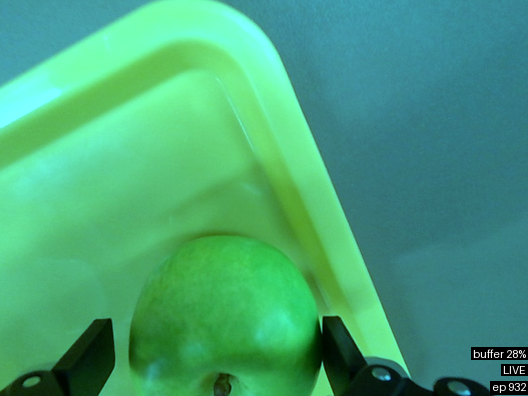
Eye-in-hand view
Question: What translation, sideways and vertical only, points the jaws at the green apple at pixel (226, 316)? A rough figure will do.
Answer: right by 0 cm; up by 2 cm

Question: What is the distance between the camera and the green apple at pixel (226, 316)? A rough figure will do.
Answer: 13 cm

